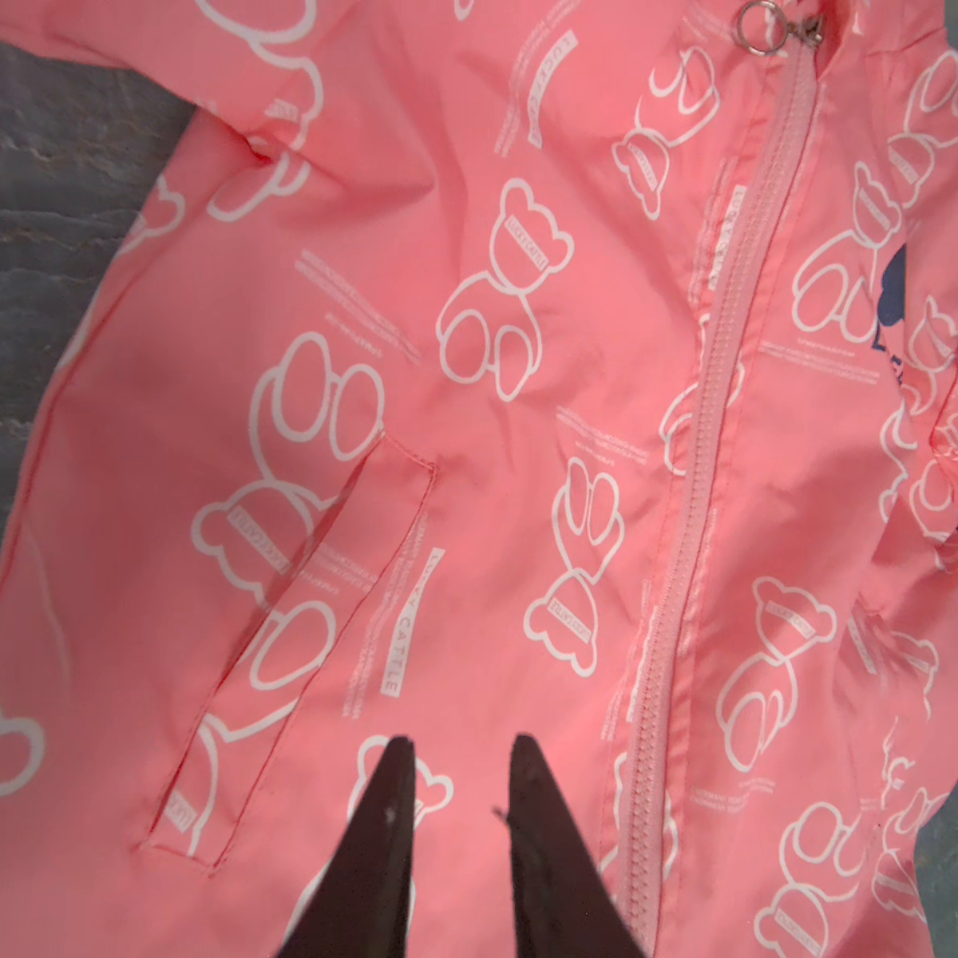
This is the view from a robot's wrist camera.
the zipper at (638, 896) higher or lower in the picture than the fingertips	Lower
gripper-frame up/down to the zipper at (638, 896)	Down by 124 mm
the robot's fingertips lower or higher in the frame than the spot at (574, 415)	Lower
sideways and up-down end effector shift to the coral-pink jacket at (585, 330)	Right by 47 mm / up by 44 mm
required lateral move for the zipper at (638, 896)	Right
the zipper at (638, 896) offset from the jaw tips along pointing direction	43 mm
